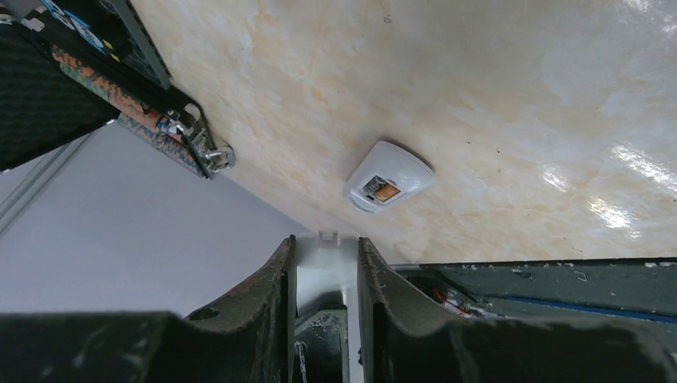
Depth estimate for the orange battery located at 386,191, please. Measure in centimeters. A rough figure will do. 26 centimeters
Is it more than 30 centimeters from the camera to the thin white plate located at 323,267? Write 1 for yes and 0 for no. 0
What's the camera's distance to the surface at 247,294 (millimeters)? 83 millimeters
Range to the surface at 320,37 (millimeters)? 177 millimeters
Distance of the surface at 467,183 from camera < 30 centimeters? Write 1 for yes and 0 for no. 1
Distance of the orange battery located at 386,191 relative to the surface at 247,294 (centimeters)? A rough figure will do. 19 centimeters
